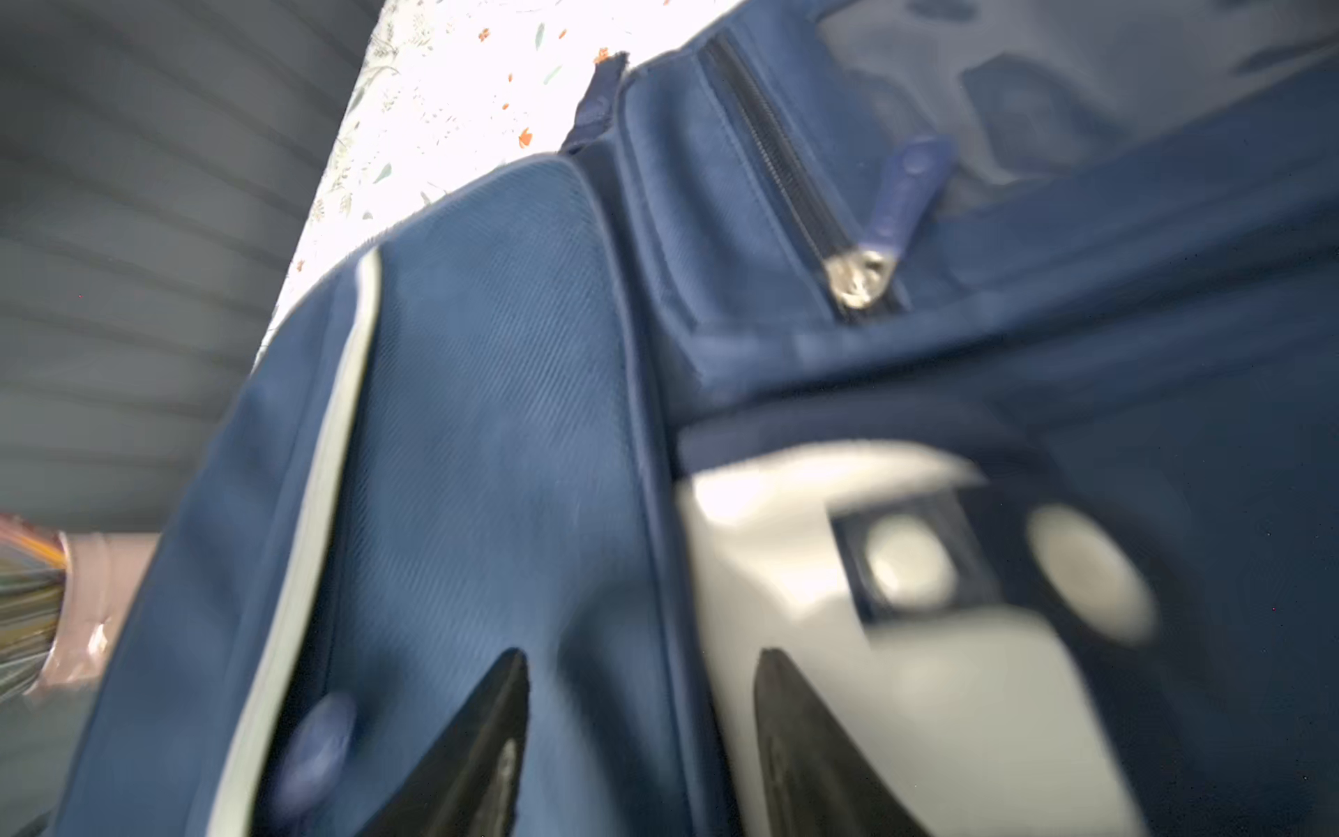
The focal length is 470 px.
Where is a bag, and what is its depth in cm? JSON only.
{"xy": [750, 329], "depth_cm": 10.4}
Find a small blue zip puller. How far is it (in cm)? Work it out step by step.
Pixel: (918, 167)
Opposite edges: (842, 304), (936, 134)
Size in pixels = √((936 − 842)² + (304 − 134)²) = 194 px
Actual size ≈ 4.4 cm
Distance from the camera = focal length × actual size / size in pixels = 470 × 4.4 / 194 = 10.7 cm
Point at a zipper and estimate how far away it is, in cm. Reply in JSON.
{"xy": [858, 263], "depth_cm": 10.0}
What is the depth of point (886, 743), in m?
0.079
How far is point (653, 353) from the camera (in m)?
0.118
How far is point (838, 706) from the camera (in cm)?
8.3
